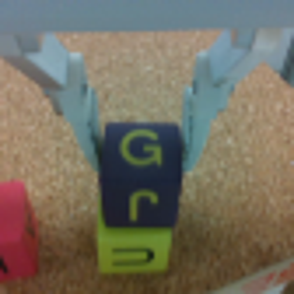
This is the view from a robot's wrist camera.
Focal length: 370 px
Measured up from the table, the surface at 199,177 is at 0.00 m.
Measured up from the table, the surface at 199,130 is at 0.07 m.
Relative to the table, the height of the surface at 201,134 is 0.07 m.
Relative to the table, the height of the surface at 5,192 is 0.04 m.
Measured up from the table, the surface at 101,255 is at 0.02 m.
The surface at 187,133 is 0.07 m above the table.
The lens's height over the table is 0.19 m.
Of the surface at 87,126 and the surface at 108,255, the surface at 87,126 is higher.
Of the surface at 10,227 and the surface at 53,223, the surface at 10,227 is higher.
